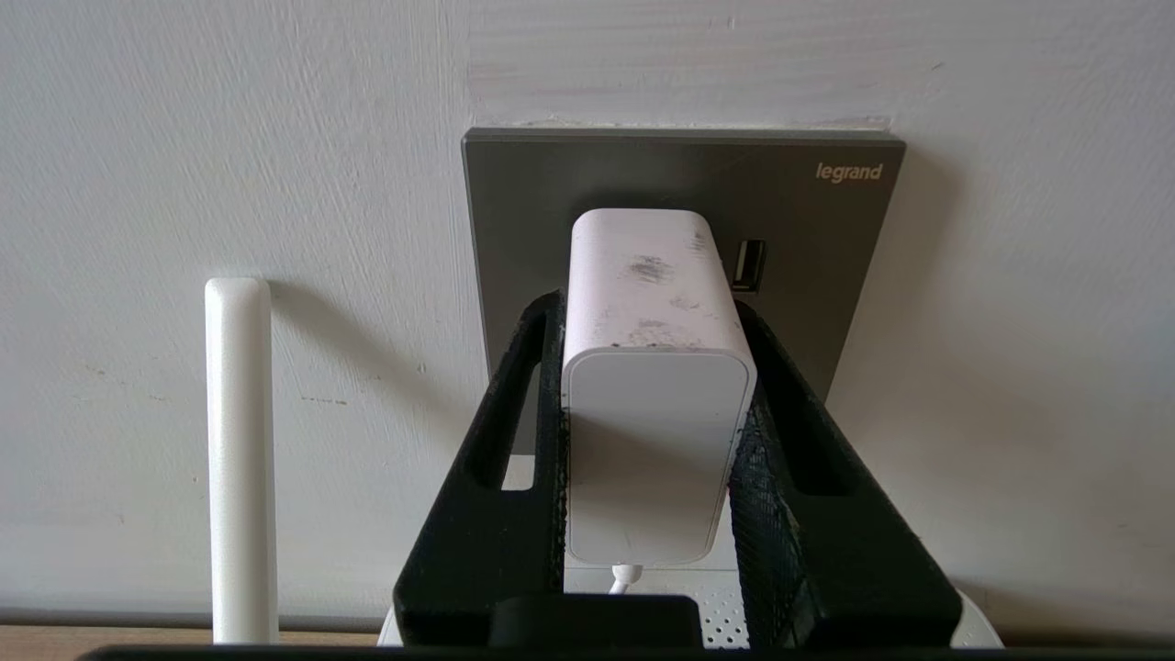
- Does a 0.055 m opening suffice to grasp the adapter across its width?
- yes
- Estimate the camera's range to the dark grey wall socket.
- about 0.122 m
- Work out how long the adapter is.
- about 0.073 m
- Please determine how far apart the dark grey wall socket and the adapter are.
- about 0.047 m
